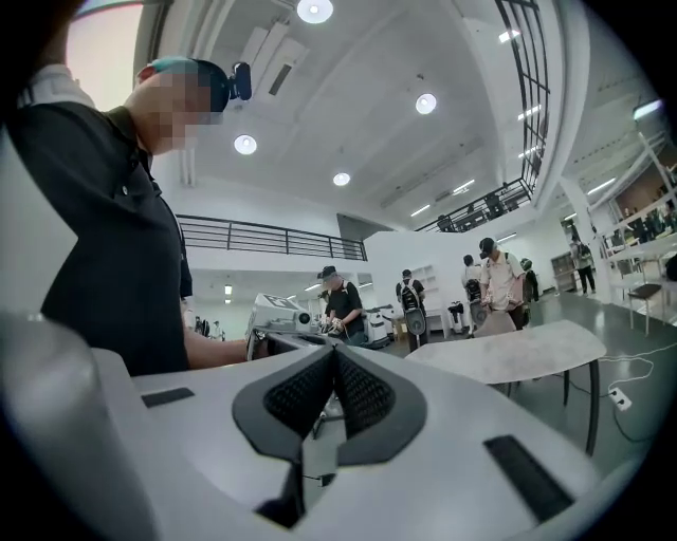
The estimated depth of pixel (x=462, y=320) from the camera is 10.6 ft.
Checking pixel (x=307, y=169) against pixel (x=438, y=321), the one with less depth is pixel (x=438, y=321).
The estimated distance from pixel (x=307, y=169) to pixel (x=271, y=186) is 4.4 ft.
The depth at pixel (x=284, y=160) is 14.3 ft.
The estimated depth of pixel (x=271, y=186) from the camera is 14.8 ft.
